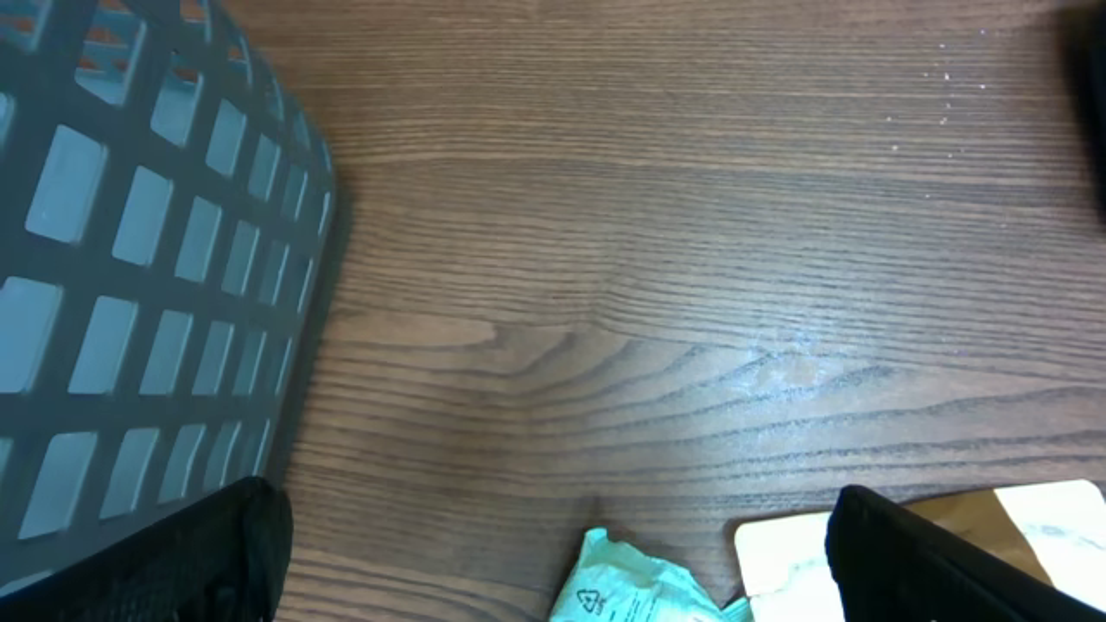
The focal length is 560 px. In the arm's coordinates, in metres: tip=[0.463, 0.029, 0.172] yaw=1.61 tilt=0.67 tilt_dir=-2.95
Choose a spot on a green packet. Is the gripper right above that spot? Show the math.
Green packet: at (628, 586)
Going straight down, the gripper lands at: (595, 457)
Offset right in the picture: about 0.014 m
Offset up in the picture: about -0.052 m
Picture right, in the arm's axes = (cos(yaw), sin(yaw)) = (cos(1.61), sin(1.61)) = (-0.039, 0.999)
Picture up, in the arm's axes = (-sin(yaw), cos(yaw)) = (-0.999, -0.039)
Move = offset right * picture right + offset up * picture up = 0.014 * (-0.039, 0.999) + (-0.052) * (-0.999, -0.039) = (0.051, 0.016) m
Goal = tip + move = (0.463, 0.029) + (0.051, 0.016) = (0.514, 0.045) m
Distance to move = sqrt(0.051^2 + 0.016^2) = 0.053 m
Lined up (within 0.02 m)? 0.053 >= 0.02, so no
